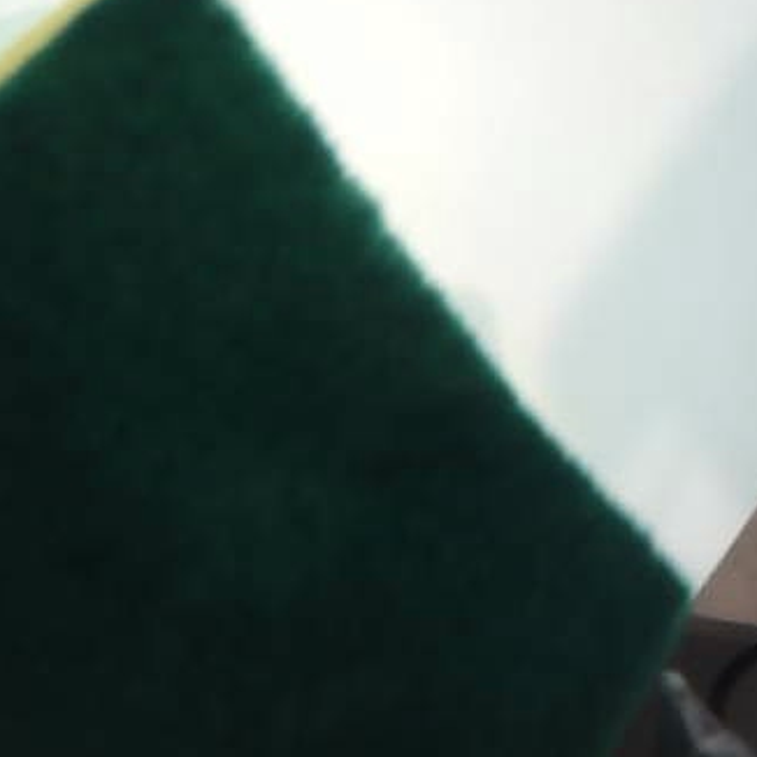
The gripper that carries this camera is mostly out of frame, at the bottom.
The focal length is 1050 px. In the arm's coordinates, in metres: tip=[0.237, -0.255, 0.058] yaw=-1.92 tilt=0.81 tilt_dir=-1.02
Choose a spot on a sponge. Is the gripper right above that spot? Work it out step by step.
Sponge: at (77, 614)
Going straight down, the gripper lands at: (111, 650)
Offset right in the picture ≈ -0.015 m
Offset up in the picture ≈ 0.010 m
Picture right, in the arm's axes = (cos(yaw), sin(yaw)) = (cos(-1.92), sin(-1.92)) = (-0.342, -0.940)
Picture up, in the arm's axes = (-sin(yaw), cos(yaw)) = (0.940, -0.342)
Move = offset right × picture right + offset up × picture up = -0.015 × (-0.342, -0.940) + 0.010 × (0.940, -0.342) = (0.015, 0.011) m
Goal = tip + move = (0.237, -0.255) + (0.015, 0.011) = (0.252, -0.244) m
Distance to move = √(0.015² + 0.011²) = 0.019 m
Lined up (within 0.02 m)? 0.019 < 0.02, so yes
